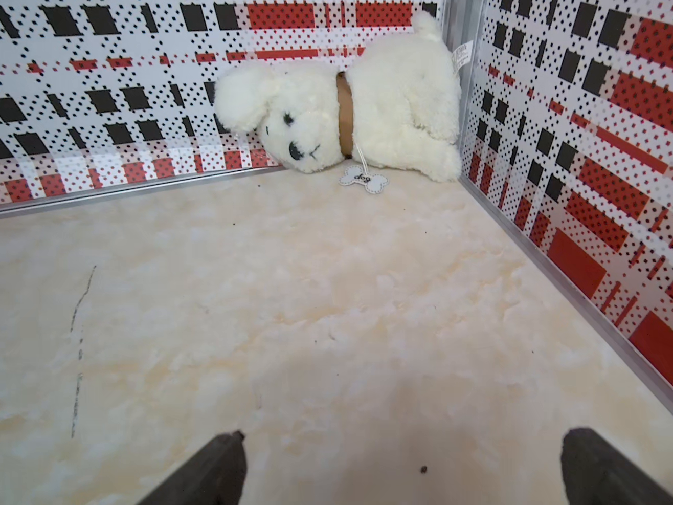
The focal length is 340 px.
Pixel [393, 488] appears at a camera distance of 7 inches.
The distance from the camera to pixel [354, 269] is 12 inches.
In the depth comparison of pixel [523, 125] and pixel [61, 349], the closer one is pixel [61, 349].
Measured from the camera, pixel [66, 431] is 9 inches away.
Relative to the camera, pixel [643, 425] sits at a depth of 7 inches.
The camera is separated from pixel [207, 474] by 3 inches.
